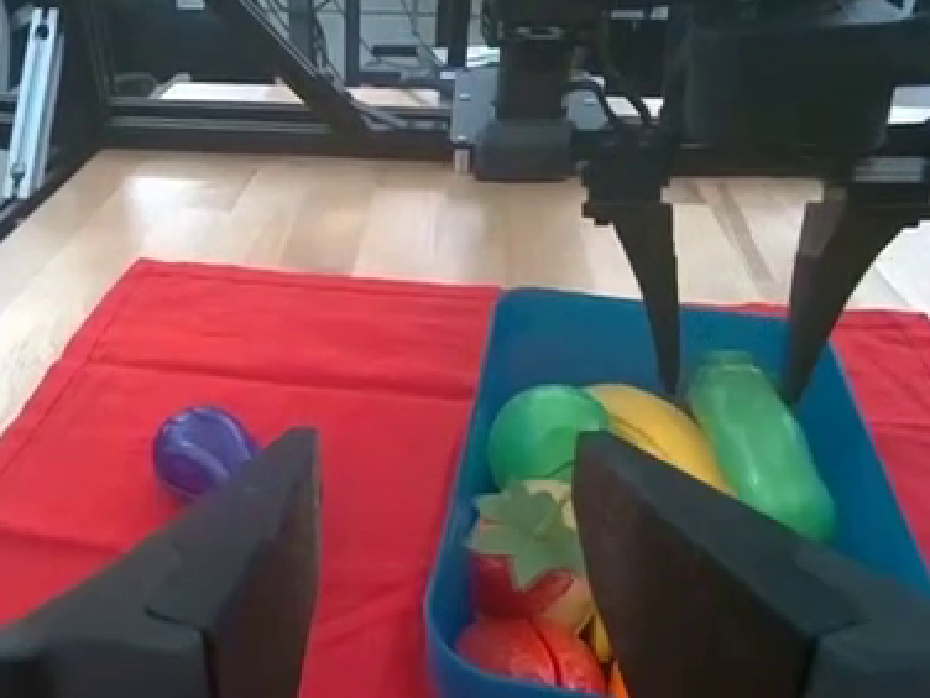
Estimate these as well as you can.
Q: right shift needed to reach the banana at (649,422)?
A: Yes
Q: The green ball is on the left or the right of the end effector?
A: Right
